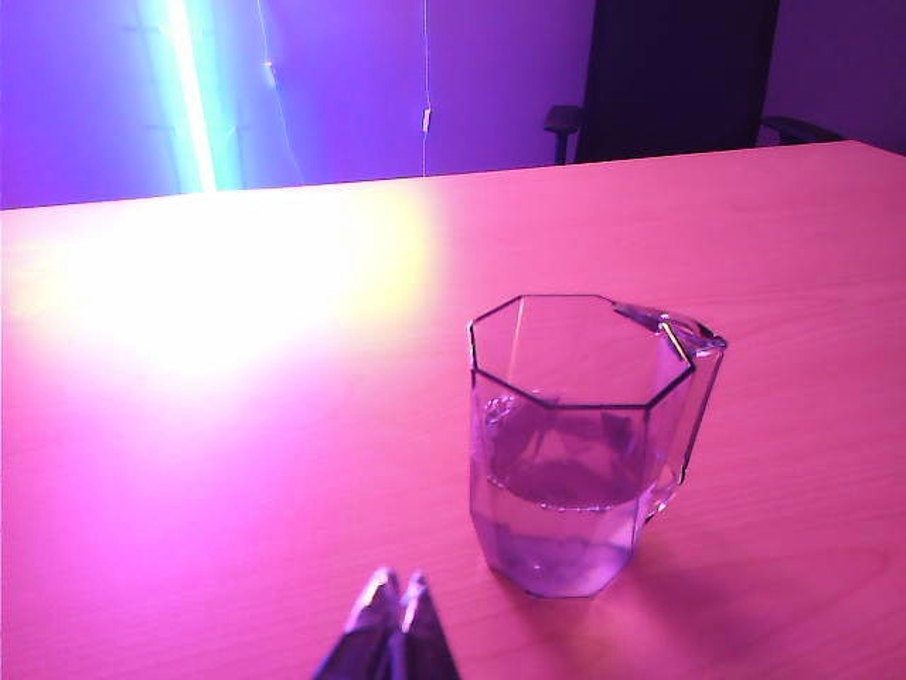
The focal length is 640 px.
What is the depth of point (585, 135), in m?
1.763
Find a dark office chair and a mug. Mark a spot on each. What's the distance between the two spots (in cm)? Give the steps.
Dark office chair: pixel (680, 71), depth ≈ 165.5 cm
Mug: pixel (575, 439), depth ≈ 20.5 cm
Difference in the image plane ≈ 88.8 cm
Depth difference = 165.5 - 20.5 = 145.0 cm
Total distance = sqrt(difference in the image plane^2 + depth difference^2) = sqrt(88.8^2 + 145.0^2) = 170.0 cm
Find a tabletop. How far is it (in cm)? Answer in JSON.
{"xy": [214, 354], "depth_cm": 41.1}
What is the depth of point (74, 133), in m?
1.589
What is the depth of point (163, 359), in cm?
40.5
